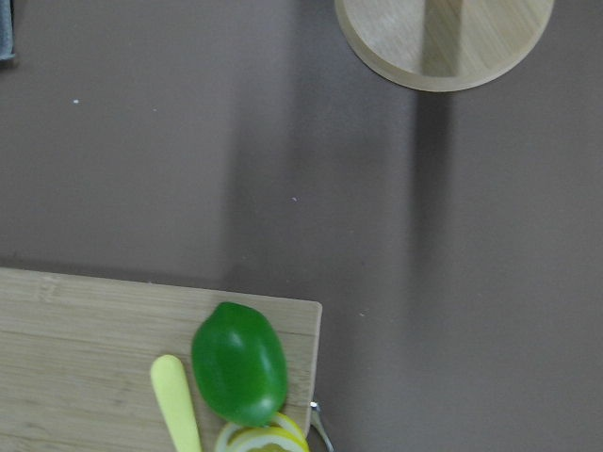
how about the spot at pixel (291, 376), is it farther than 21 centimeters from the camera yep
What's the z-distance of the spot at pixel (180, 390) from the camera? (in cm) A rough figure will do. 28 centimeters
Please report the distance between the lens and the spot at pixel (198, 236). (in cm) A rough figure will do. 31 centimeters
Please tell me the depth of the spot at pixel (91, 289) as seen from the camera. (in cm) A rough figure will do. 29 centimeters
